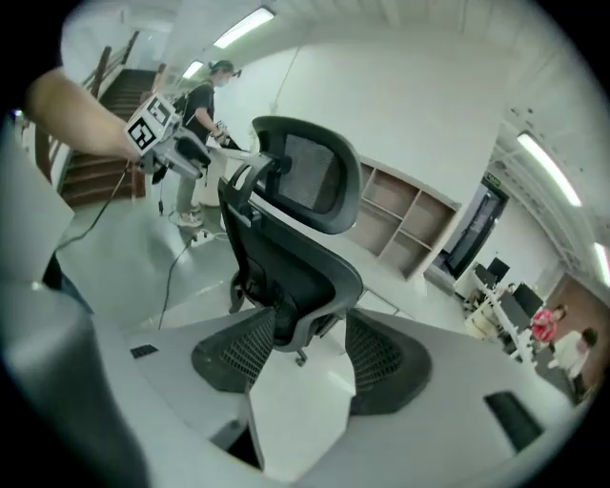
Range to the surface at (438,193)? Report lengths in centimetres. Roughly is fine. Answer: Approximately 71 centimetres.
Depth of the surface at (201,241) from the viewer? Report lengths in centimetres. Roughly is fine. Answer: Approximately 106 centimetres.
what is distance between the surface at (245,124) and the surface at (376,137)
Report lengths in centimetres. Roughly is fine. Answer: Approximately 172 centimetres.
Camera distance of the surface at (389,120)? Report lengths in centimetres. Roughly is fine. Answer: Approximately 80 centimetres.
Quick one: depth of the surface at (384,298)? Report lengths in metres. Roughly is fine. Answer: Approximately 0.69 metres.
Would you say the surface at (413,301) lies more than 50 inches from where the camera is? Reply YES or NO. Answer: NO.
